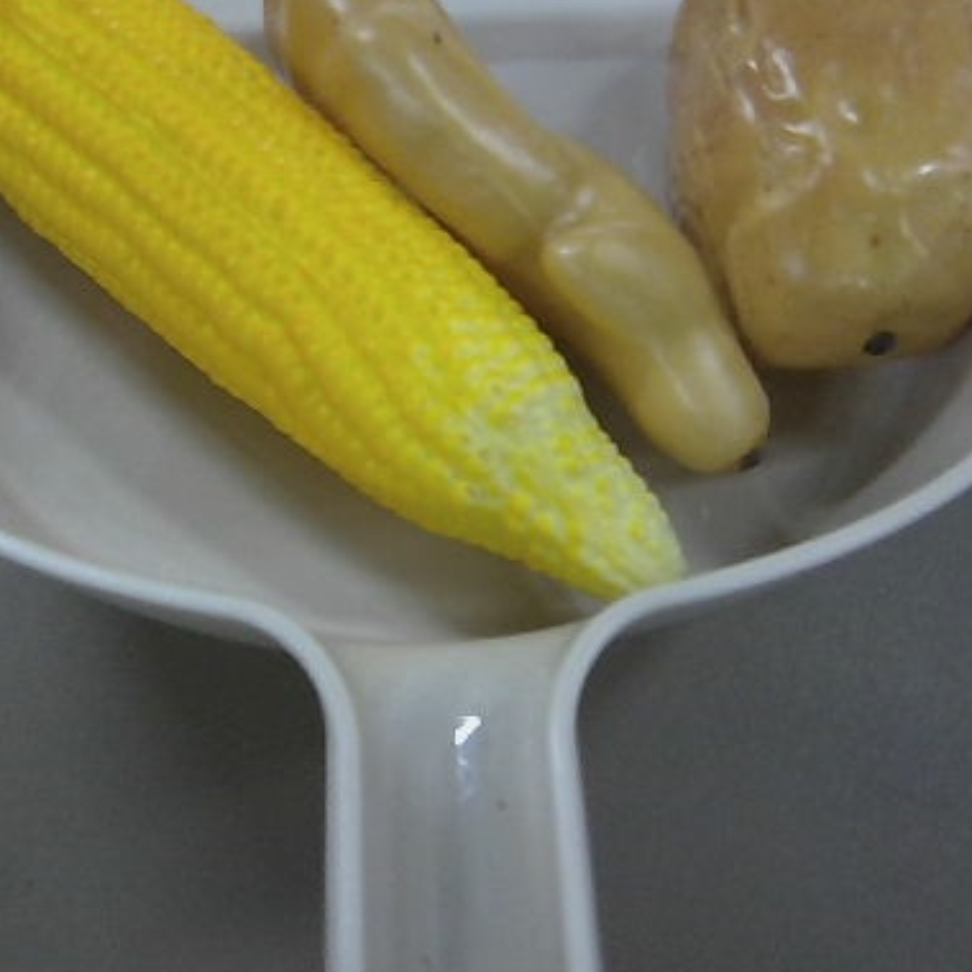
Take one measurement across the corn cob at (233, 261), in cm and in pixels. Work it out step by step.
Actual size ≈ 4.3 cm
Edge pixels: (167, 339), (340, 136)
Apparent size = √((340 − 167)² + (339 − 136)²) = 267 px
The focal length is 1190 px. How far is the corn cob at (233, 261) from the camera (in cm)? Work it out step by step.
Distance from the camera = focal length × actual size / apparent size = 1190 × 4.3 / 267 = 19.2 cm
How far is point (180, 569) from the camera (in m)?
0.191
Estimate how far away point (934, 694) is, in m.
0.249
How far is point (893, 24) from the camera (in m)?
0.182
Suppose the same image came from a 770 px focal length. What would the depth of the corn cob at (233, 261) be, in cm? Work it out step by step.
Distance from the camera = focal length × actual size / apparent size = 770 × 4.3 / 267 = 12.4 cm
